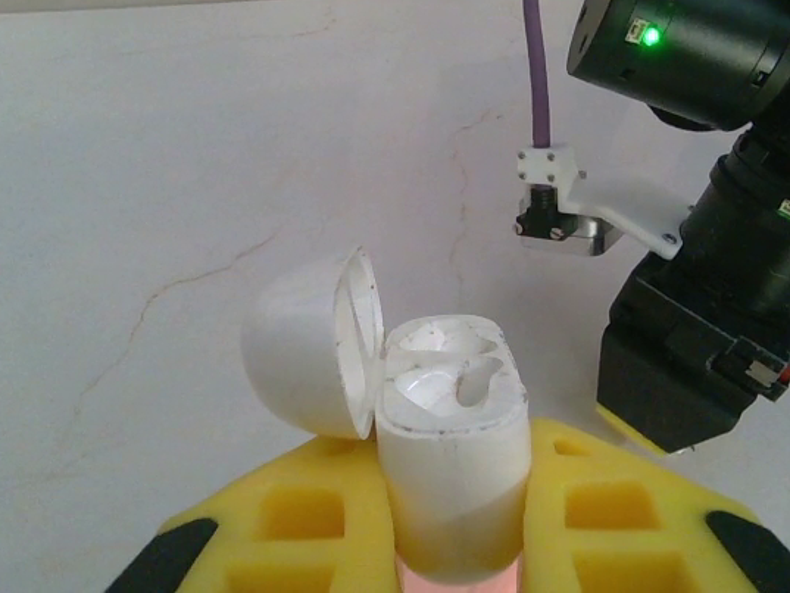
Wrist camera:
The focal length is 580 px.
Would you mind estimating how wide the lid is?
1: 2.0 cm
2: 3.5 cm
1
Depth reading at the lid?
1: 3.5 cm
2: 1.8 cm
3: 6.9 cm
3
